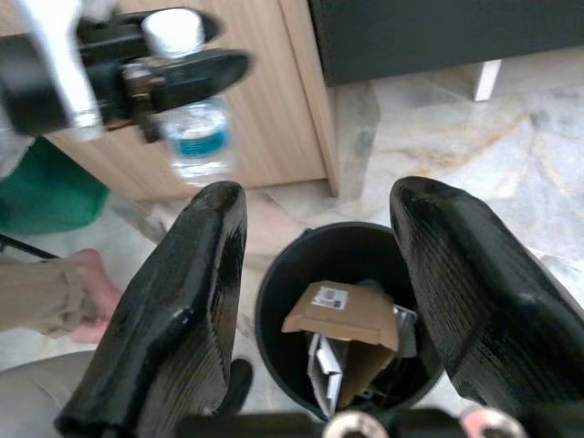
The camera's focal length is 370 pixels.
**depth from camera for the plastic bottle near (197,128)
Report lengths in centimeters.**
22.7cm

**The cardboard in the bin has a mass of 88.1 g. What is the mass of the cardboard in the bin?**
88.1 g

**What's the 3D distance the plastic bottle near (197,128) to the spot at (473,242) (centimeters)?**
19.5cm

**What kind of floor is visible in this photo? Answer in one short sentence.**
The floor is pale and shiny with marble-like veining.

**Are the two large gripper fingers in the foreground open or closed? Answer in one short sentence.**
The foreground gripper is open, with its fingers spread apart.

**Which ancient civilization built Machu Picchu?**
The Inca

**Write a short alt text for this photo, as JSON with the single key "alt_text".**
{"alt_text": "Two black gripper fingers above a black bin holding cardboard, with a second gripper holding a clear water bottle at the upper left."}

